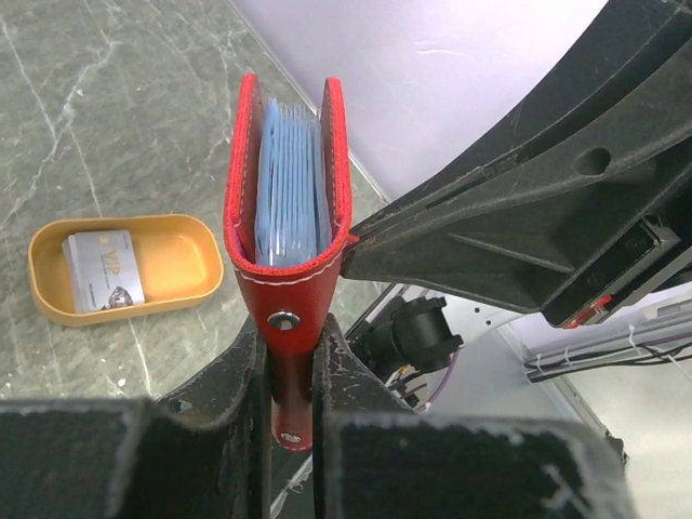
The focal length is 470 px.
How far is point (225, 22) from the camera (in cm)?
77.6
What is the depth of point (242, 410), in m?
0.073
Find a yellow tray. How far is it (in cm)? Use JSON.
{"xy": [177, 253], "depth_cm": 55.3}
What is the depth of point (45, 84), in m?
0.553
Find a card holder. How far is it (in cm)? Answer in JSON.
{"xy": [289, 291], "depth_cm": 9.1}
